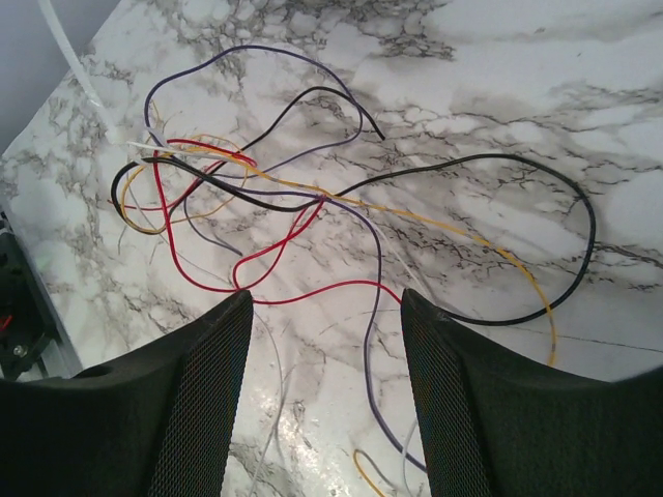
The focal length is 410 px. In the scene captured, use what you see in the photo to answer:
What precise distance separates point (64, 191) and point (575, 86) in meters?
0.524

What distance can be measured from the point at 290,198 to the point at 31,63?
21.73 inches

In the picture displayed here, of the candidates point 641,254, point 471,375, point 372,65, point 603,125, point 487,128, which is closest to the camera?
point 471,375

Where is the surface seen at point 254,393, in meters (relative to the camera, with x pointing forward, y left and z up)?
(0.272, 0.053, -0.096)

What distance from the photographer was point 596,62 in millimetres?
243

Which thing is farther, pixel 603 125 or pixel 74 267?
pixel 74 267

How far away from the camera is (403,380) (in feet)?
0.761

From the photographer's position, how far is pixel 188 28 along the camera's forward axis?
1.555 ft

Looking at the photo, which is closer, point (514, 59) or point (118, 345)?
point (514, 59)

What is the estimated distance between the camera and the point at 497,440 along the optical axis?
62 millimetres

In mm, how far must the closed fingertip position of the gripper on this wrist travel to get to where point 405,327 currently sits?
33

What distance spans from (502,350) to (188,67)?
46.4 cm

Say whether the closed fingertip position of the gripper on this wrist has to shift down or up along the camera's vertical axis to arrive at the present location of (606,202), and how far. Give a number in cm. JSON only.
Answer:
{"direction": "up", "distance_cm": 4.4}

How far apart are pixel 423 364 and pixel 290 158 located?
0.819 feet

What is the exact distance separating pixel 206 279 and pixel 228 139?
13.3 cm

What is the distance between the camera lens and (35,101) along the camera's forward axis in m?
0.620

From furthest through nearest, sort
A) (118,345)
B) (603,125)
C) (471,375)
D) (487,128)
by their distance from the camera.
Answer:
(118,345) → (487,128) → (603,125) → (471,375)

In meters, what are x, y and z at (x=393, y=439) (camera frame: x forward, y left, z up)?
(0.224, -0.033, -0.105)

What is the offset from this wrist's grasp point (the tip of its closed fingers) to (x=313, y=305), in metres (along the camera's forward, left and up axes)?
(0.126, 0.008, -0.019)

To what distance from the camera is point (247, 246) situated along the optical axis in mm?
319

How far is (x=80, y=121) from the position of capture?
52.2 centimetres

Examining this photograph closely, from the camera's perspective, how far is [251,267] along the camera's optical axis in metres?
0.310

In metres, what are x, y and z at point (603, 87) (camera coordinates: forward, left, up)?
(0.236, -0.158, 0.096)

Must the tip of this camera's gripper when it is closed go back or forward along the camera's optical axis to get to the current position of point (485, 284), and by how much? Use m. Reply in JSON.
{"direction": "forward", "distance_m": 0.081}

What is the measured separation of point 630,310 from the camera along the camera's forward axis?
0.195m

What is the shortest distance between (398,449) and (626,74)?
0.822ft

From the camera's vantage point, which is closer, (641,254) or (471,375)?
(471,375)
